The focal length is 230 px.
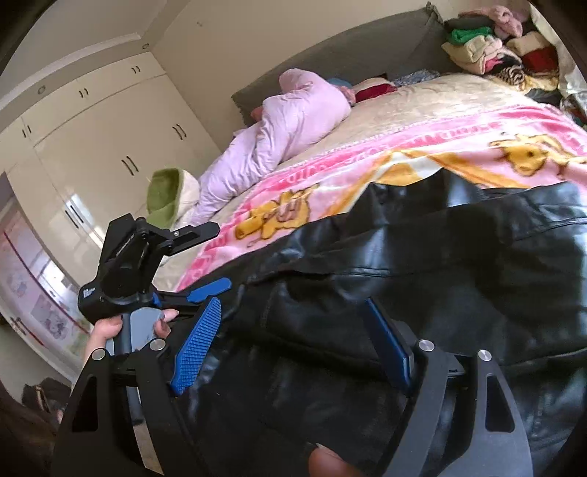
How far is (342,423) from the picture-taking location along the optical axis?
4.96 inches

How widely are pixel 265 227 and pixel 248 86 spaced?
2.079m

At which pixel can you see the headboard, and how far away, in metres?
(330, 62), 1.405 metres

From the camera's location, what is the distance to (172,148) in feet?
7.105

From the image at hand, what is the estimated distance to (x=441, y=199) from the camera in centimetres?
22.0

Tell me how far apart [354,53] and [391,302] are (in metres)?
1.933

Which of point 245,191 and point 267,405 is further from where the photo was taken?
point 245,191

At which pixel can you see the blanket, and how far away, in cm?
(422,147), 38.5 cm

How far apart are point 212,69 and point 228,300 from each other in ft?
8.827

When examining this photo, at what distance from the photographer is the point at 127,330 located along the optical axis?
158mm

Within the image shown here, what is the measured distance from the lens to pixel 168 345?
0.231 ft

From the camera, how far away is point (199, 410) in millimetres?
182

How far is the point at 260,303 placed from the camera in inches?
9.65

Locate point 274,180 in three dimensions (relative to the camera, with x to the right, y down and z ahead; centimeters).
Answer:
(-5.3, -19.2, 70.1)

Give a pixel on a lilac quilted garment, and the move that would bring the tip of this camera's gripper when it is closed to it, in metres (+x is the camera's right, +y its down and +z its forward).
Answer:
(286,132), offset (-0.021, -0.469, 0.698)

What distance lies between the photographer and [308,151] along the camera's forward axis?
863 millimetres

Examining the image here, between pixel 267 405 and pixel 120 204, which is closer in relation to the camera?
pixel 267 405

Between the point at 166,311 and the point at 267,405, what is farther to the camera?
the point at 166,311

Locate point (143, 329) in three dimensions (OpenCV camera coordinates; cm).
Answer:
(-14.4, 8.6, 17.2)

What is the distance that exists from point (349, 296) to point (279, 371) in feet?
0.335
